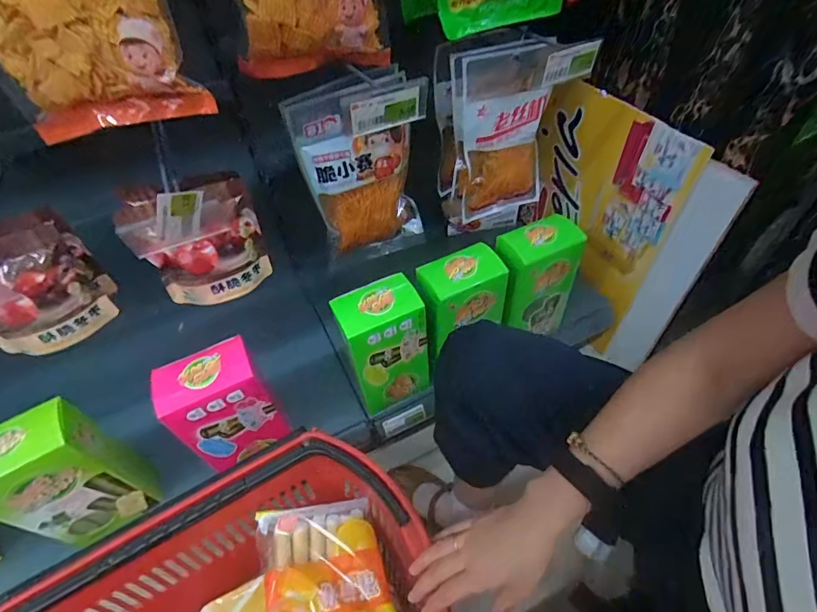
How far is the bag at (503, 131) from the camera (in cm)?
68.4
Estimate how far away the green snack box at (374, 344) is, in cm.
68.9
